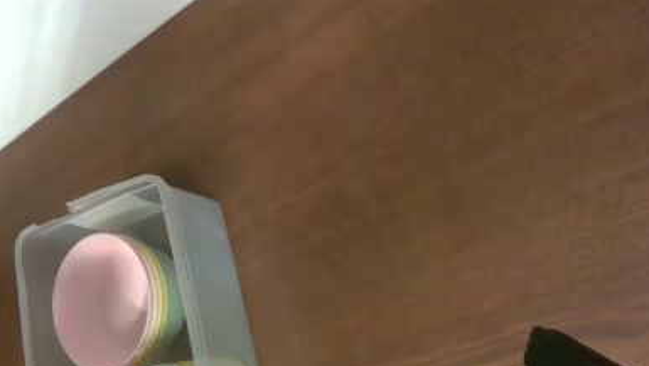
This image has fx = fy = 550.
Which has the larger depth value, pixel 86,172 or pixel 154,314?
Depth comparison of pixel 86,172 and pixel 154,314: the farther is pixel 86,172.
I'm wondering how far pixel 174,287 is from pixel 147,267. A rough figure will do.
A straight line from pixel 147,267 to pixel 174,287 would be 31mm long.
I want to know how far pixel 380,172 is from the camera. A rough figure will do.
Measured from the camera, pixel 380,172 is 450mm away.
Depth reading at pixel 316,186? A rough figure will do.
From where the picture was taken, pixel 316,186 is about 471mm away.
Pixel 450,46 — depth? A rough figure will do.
Pixel 450,46 is at a depth of 440mm.
